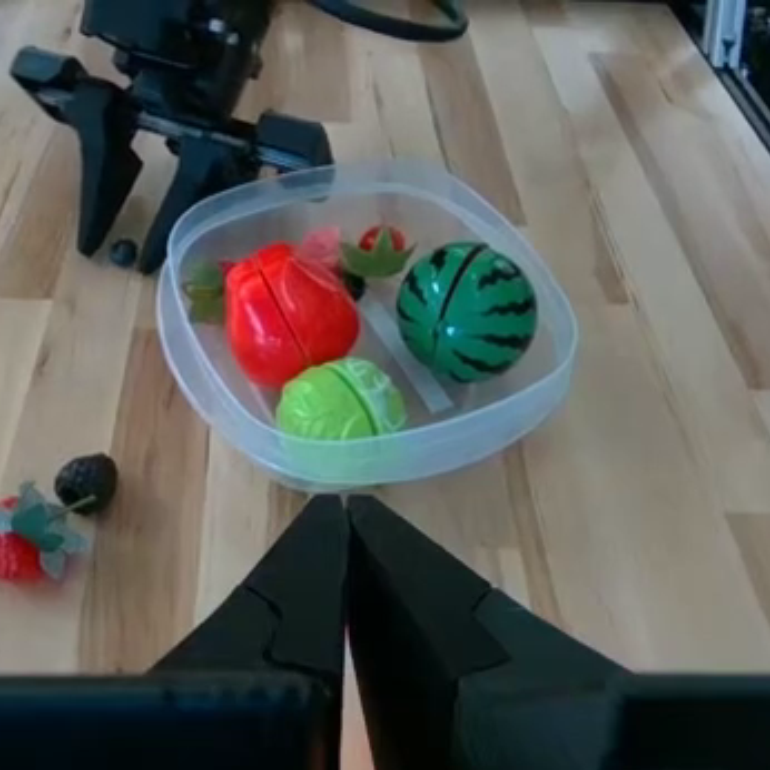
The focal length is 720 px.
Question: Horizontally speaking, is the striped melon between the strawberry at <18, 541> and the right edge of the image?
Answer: Yes.

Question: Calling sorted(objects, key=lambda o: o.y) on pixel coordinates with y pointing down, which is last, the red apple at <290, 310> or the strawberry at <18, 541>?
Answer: The strawberry.

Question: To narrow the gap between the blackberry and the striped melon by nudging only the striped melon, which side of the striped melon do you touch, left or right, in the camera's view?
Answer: Right.

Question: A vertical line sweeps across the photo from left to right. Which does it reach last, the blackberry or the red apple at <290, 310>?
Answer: The red apple.

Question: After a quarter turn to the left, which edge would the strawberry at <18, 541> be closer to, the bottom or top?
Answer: Bottom.

